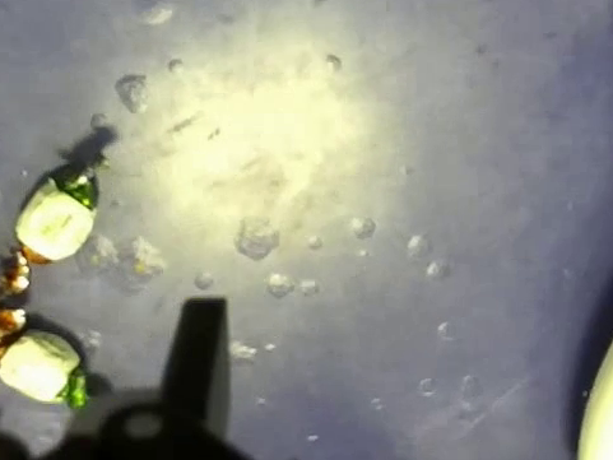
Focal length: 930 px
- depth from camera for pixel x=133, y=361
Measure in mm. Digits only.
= 330
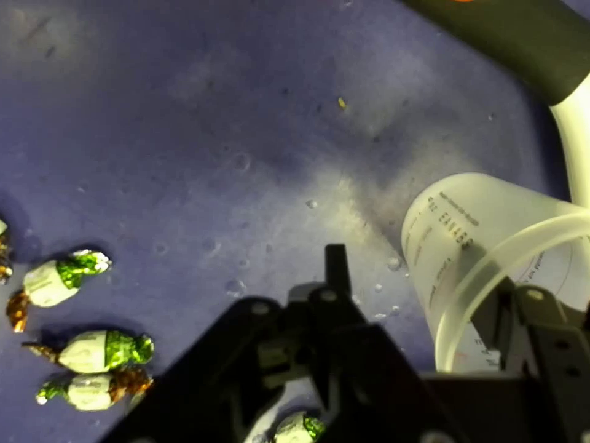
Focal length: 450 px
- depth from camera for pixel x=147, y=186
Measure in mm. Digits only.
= 227
